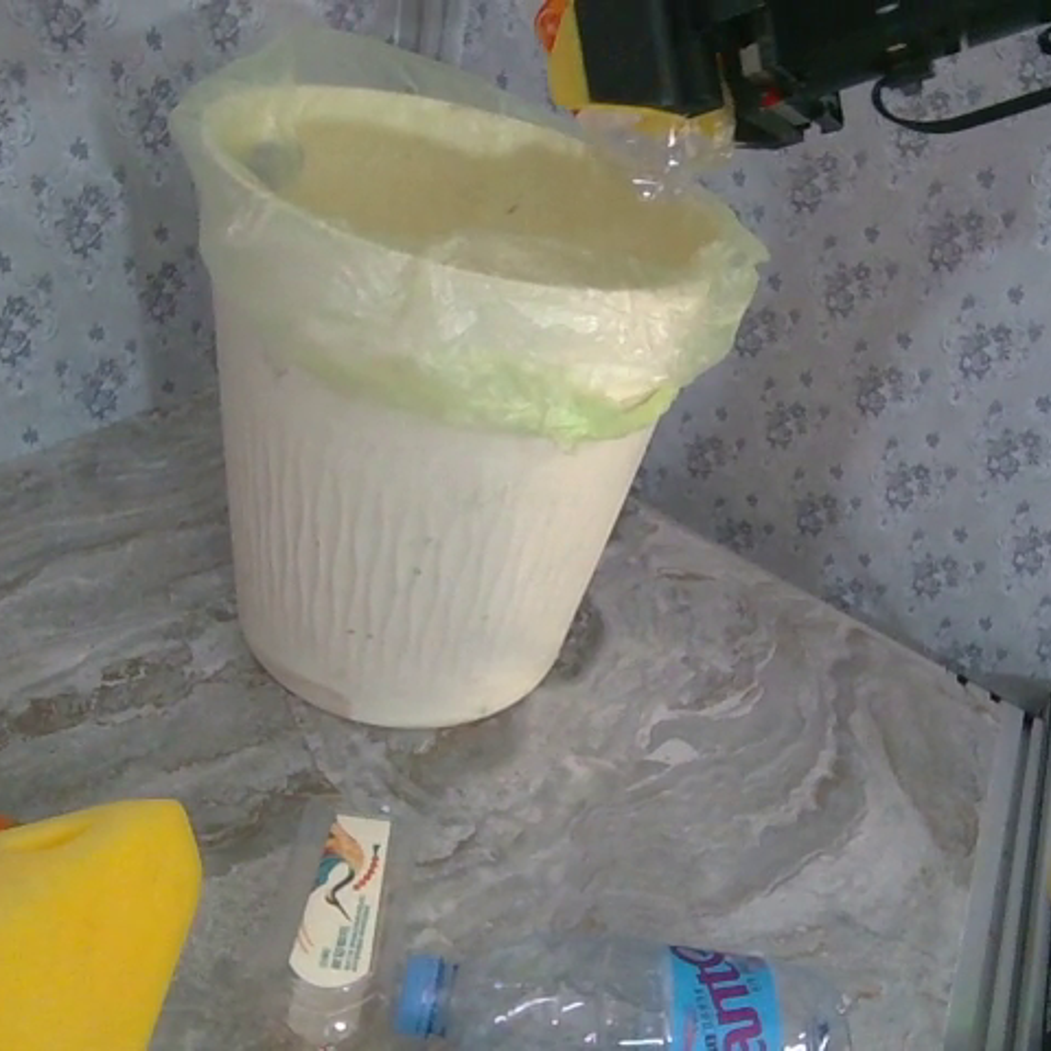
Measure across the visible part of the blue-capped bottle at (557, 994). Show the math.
True size ≈ 19.8 cm
Edges: (401, 994), (839, 994)
Size in pixels = 839 − 401 = 438 px
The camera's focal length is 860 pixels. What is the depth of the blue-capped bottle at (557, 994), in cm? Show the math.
Distance = focal length × true size / size in pixels = 860 × 19.8 / 438 = 38.9 cm
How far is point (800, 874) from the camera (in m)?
0.511
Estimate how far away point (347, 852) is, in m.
0.383
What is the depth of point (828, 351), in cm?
71.5
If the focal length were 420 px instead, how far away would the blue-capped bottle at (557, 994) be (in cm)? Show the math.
Distance = focal length × true size / size in pixels = 420 × 19.8 / 438 = 19.0 cm
